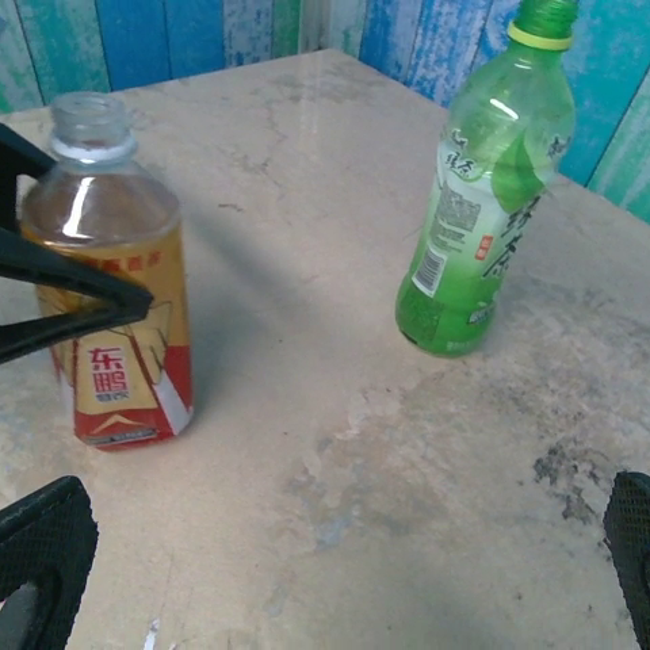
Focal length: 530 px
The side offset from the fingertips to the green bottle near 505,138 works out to 8 centimetres to the right.
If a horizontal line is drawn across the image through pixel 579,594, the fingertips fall above it.
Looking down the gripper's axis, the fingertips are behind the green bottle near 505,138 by 20 centimetres.
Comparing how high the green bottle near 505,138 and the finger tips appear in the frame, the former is higher.
